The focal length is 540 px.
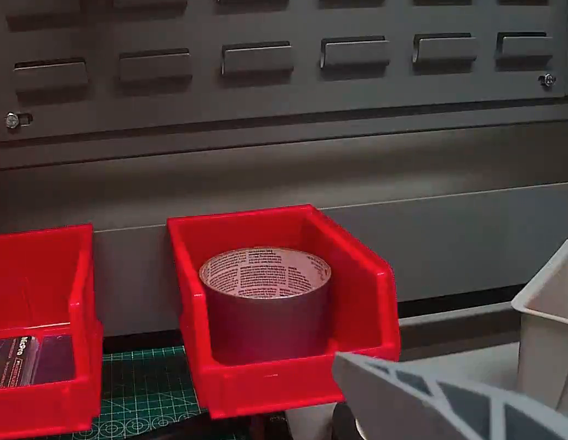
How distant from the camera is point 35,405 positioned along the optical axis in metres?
0.23

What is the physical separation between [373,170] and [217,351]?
0.767 ft

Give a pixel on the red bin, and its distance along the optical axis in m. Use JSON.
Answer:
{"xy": [279, 302], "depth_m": 0.302}

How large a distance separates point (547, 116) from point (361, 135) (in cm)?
16.8

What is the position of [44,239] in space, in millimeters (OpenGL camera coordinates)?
(-157, -14, -336)

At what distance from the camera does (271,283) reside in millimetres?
316

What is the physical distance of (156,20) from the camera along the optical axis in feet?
1.16

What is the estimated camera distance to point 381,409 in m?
0.10

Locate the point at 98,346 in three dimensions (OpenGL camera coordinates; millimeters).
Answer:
(-98, -70, -279)

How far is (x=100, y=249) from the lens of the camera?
353 millimetres

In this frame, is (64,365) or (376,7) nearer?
(64,365)

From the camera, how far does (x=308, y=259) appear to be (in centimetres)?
34.1

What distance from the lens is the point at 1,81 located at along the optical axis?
33.3 cm

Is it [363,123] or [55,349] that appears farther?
[363,123]

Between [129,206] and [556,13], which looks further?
[556,13]

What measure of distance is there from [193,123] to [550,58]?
0.30 metres

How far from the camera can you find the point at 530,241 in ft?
1.50

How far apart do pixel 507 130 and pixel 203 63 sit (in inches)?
11.12
